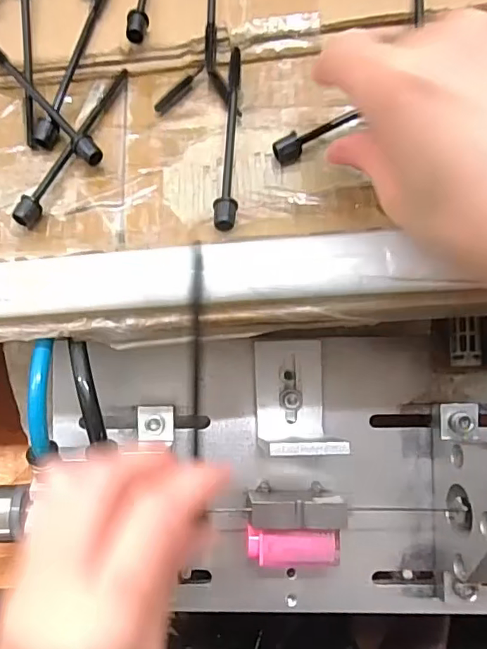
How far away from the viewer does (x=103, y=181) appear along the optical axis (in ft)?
0.834

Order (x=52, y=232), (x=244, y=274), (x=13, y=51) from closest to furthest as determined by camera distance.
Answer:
(x=244, y=274) → (x=52, y=232) → (x=13, y=51)

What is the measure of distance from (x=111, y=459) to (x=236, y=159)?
16.5 centimetres

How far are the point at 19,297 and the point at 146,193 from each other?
79mm

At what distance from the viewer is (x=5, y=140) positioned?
10.47 inches

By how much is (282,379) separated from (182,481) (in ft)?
0.475

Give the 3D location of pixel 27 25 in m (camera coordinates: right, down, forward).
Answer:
(-0.114, -0.155, 0.275)

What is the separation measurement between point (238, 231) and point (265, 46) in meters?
0.106

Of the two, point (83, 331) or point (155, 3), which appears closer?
point (83, 331)

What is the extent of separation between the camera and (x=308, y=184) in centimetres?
25.1

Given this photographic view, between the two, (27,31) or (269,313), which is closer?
(269,313)

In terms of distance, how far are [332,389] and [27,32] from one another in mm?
252

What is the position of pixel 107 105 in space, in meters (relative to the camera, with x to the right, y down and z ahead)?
(-0.071, -0.111, 0.270)

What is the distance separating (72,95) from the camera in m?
0.273

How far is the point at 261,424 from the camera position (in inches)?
11.18

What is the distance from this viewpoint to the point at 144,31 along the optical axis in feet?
0.894

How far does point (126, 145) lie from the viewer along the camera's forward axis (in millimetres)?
261

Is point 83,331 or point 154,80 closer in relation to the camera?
point 83,331

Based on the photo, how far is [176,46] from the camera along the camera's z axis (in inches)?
10.90

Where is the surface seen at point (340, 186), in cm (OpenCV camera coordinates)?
(4.4, -6.2, 24.7)

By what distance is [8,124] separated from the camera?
0.883 ft

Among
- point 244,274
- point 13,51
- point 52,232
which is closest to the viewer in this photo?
point 244,274

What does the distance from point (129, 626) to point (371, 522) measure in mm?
195
